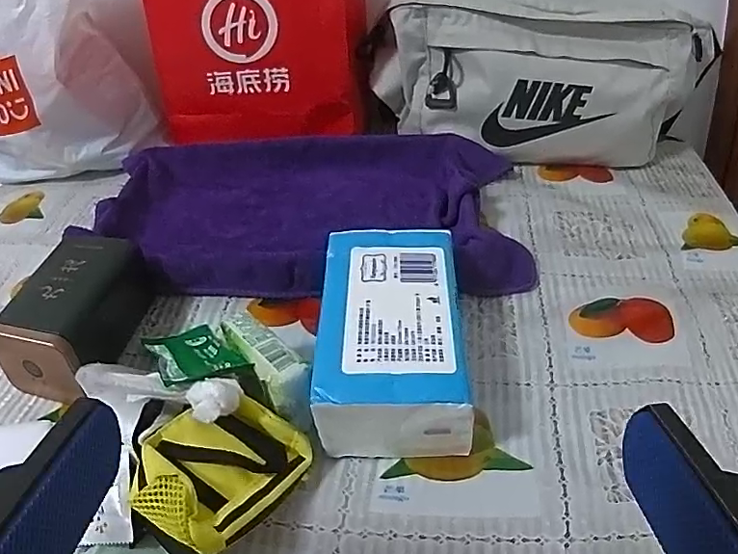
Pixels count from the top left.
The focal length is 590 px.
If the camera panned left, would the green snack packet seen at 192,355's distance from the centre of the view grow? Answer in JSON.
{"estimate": "no"}
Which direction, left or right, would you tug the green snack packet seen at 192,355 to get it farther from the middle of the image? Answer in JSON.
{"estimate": "left"}
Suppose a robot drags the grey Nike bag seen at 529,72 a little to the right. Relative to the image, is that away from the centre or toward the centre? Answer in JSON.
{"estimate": "away from the centre"}
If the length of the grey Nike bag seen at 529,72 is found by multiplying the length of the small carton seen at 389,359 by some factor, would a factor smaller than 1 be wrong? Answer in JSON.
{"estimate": "yes"}
